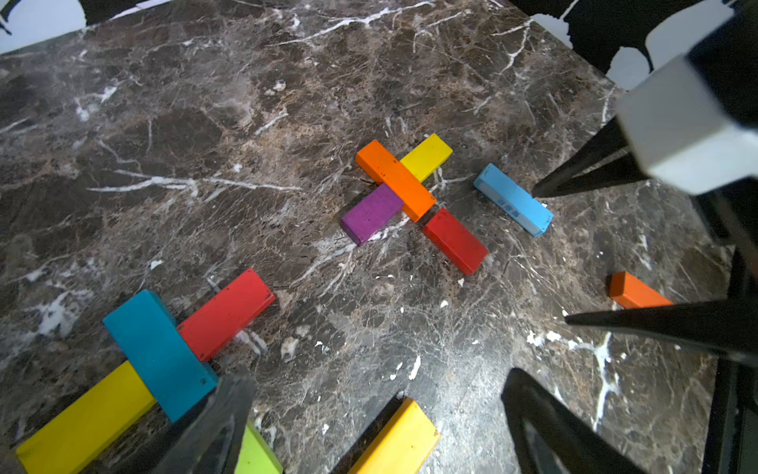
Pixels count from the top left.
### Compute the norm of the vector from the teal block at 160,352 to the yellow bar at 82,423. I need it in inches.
1.9 inches

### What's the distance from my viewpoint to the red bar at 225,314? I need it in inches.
7.6 inches

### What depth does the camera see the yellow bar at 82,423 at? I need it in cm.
15.7 centimetres

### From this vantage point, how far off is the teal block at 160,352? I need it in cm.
17.6 centimetres

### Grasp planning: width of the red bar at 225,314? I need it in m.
0.030 metres

